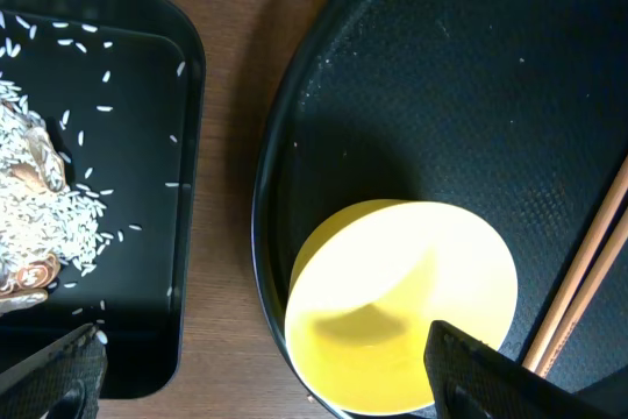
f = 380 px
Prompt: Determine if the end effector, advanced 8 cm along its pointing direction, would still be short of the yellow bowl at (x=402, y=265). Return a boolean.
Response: True

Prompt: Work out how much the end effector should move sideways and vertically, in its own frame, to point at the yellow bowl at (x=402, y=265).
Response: 8.0 cm right, 5.4 cm down.

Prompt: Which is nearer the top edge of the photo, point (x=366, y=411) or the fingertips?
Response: The fingertips.

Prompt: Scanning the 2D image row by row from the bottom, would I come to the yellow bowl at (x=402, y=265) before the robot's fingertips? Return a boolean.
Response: False.

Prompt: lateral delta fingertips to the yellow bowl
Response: 8.0 cm right.

